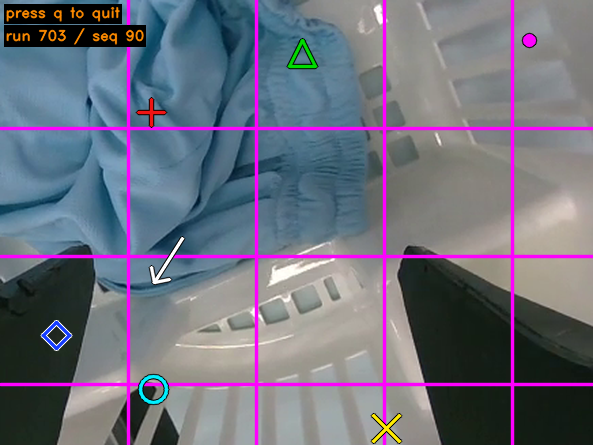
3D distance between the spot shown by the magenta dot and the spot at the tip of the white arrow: 22 centimetres.
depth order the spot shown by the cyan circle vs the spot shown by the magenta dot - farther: The spot shown by the cyan circle.
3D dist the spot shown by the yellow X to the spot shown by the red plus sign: 18 centimetres.
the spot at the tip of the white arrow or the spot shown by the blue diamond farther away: The spot at the tip of the white arrow.
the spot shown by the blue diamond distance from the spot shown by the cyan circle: 21 centimetres.
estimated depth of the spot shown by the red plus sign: 23 centimetres.
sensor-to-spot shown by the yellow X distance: 25 centimetres.
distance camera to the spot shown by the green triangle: 25 centimetres.
